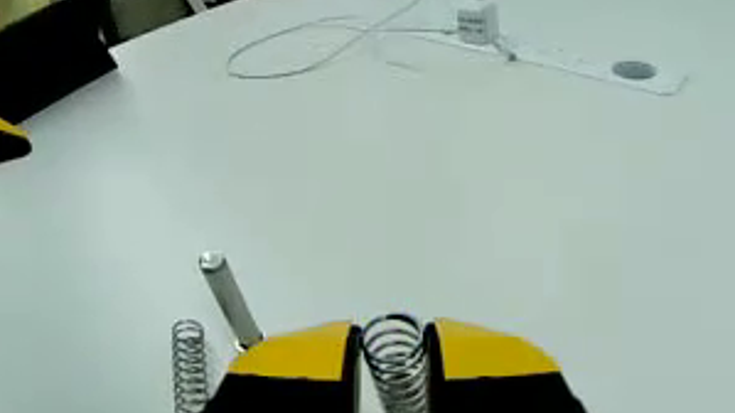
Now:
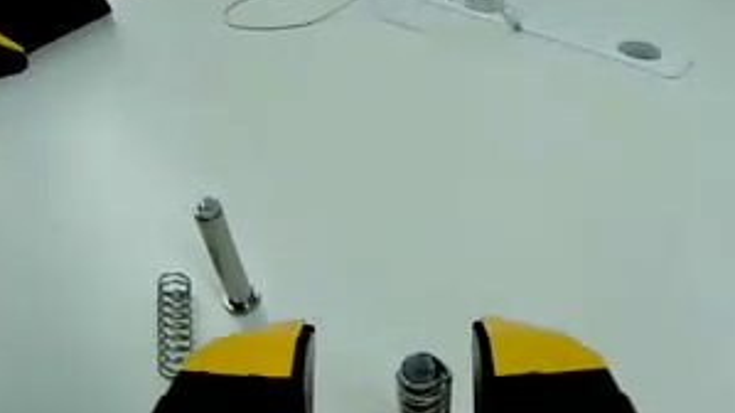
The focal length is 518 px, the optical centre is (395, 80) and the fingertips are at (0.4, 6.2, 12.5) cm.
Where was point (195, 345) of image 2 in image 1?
[209, 387]
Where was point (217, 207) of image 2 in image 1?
[221, 260]
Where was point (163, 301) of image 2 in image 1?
[178, 347]
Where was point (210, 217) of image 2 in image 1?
[215, 269]
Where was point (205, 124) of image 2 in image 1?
[211, 176]
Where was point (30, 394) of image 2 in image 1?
out of view
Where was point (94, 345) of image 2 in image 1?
[114, 392]
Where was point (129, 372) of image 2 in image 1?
out of view
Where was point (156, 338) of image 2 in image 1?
[172, 382]
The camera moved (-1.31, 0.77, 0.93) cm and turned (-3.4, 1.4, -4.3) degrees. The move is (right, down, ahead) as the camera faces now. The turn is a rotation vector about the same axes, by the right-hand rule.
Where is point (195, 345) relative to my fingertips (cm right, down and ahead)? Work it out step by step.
Same point in image 1: (209, 387)
Lens distortion: too large to triangulate
Estimated depth: about 18.9 cm
Right of the camera: about -8.6 cm
Down from the camera: about 11.3 cm
From the fingertips = (right, down, depth) - fingertips = (-8.6, 11.3, 18.9) - (0.4, 6.2, 12.5) = (-9.0, 5.1, 6.4) cm
Would the fingertips close on that exact spot? no
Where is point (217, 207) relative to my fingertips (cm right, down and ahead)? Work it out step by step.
Same point in image 1: (221, 260)
Lens distortion: too large to triangulate
Estimated depth: about 18.5 cm
Right of the camera: about -6.8 cm
Down from the camera: about 4.8 cm
From the fingertips = (right, down, depth) - fingertips = (-6.8, 4.8, 18.5) - (0.4, 6.2, 12.5) = (-7.2, -1.4, 6.0) cm
Would the fingertips close on that exact spot? no
